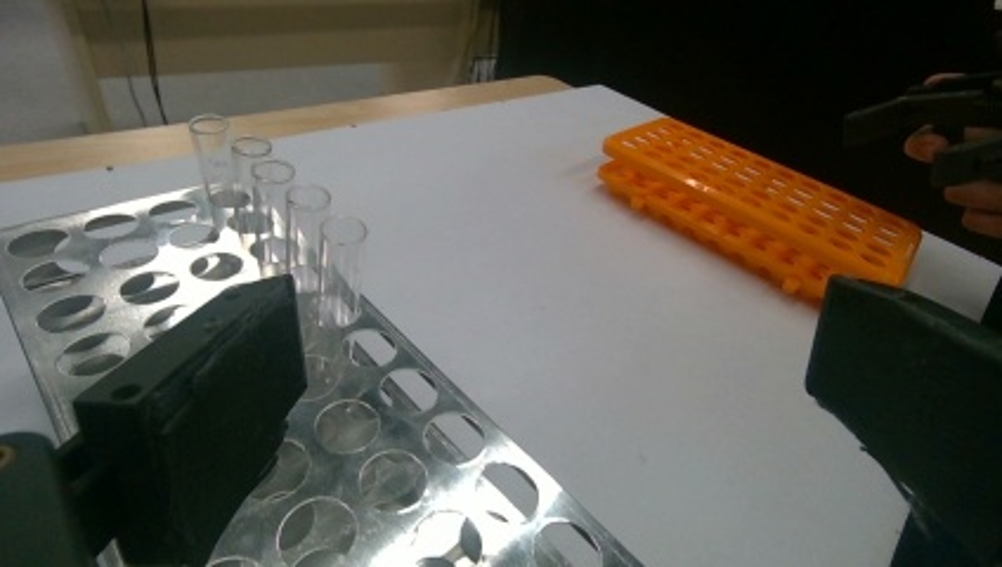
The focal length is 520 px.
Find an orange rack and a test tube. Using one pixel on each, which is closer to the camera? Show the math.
Orange rack: pixel (781, 220), depth ~ 38.1 cm
Test tube: pixel (272, 171), depth ~ 20.2 cm
Compare the depths: 20.2 < 38.1
Answer: test tube
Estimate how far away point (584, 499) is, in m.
0.232
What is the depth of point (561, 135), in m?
0.559
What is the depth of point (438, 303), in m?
0.318
